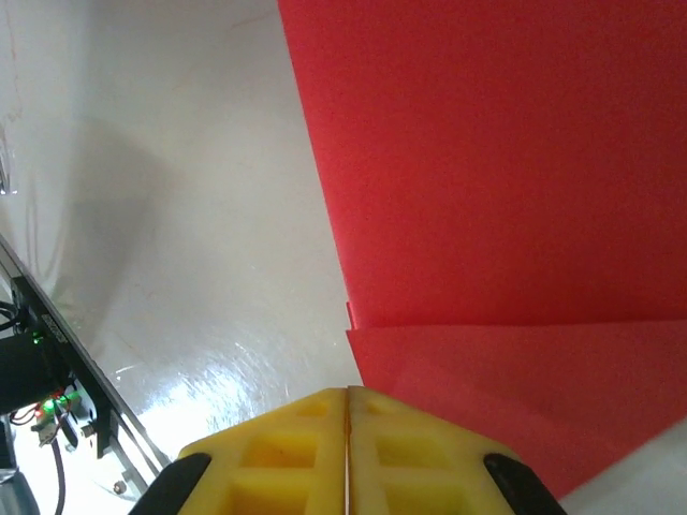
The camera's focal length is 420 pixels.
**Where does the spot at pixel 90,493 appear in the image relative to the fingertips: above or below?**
Below

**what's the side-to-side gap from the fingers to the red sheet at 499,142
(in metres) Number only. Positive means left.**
-0.035

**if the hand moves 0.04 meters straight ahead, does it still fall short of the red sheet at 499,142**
No

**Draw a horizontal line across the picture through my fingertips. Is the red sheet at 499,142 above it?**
Yes

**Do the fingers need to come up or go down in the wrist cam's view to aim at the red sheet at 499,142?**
up

